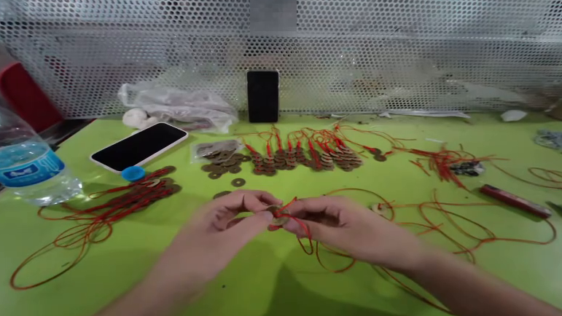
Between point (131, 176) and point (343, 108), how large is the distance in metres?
0.557

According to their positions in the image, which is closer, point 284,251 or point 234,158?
point 284,251

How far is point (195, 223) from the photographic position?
19.0 cm

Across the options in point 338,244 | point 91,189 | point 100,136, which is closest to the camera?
point 338,244

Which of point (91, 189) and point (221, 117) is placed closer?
point (91, 189)

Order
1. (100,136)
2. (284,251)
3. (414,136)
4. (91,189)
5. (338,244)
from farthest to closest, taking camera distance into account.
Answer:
1. (414,136)
2. (100,136)
3. (91,189)
4. (284,251)
5. (338,244)

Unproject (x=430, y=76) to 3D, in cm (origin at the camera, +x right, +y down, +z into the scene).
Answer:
(58.1, -42.1, 84.8)

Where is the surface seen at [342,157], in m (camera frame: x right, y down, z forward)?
(0.121, -0.004, 0.458)

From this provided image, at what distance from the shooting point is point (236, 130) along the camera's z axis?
52.9 centimetres

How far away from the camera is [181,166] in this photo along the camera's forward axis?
417mm

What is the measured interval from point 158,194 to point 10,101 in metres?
1.549

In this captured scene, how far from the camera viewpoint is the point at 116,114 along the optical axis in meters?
0.579

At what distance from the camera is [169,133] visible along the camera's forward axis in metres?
0.554

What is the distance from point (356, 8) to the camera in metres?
0.397

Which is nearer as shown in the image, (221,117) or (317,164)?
(317,164)

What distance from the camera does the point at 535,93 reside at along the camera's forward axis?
0.793 meters

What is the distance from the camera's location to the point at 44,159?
29.4 cm

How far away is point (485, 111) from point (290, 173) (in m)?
0.700

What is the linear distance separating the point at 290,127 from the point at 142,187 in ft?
1.128

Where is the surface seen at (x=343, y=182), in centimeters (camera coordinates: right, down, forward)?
(10.6, 5.2, 40.0)

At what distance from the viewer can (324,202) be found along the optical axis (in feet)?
0.737

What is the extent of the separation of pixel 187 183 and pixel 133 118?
0.854ft

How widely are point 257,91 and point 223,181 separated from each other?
288mm
